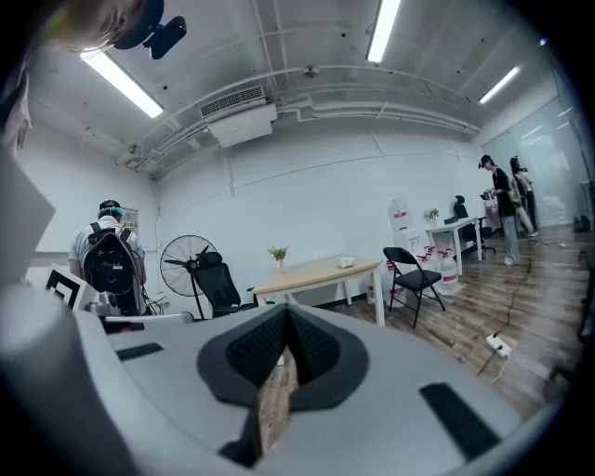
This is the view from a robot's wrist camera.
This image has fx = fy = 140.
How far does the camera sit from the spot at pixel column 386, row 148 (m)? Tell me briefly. It's about 1.94 m away.
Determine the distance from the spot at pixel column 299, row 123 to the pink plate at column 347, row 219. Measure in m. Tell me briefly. I can't answer that: there isn't a pink plate in the photo.
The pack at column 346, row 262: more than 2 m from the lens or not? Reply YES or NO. NO
